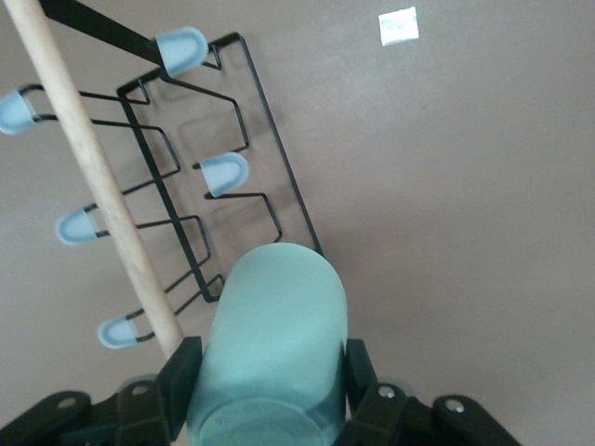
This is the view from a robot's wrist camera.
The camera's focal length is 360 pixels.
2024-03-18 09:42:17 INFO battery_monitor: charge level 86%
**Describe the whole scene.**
A black gripper at the bottom of the view is around a teal cup-like object. Beyond it is a black wire rack with pale blue tips, and a light wooden rod crosses the left side. The background is a plain greyish-beige surface with a small white square near the top.

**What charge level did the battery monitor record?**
The battery monitor recorded a charge level of 86%.

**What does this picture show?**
It shows a black gripper around a teal cup-like object, near a black wire rack with pale blue tips and a wooden rod.

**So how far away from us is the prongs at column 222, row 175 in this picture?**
The distance between the lens and the prongs at column 222, row 175 is 20.0 cm.

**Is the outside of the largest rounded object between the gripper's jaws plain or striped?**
Plain

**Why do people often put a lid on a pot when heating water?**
A lid traps heat, so the water boils sooner.

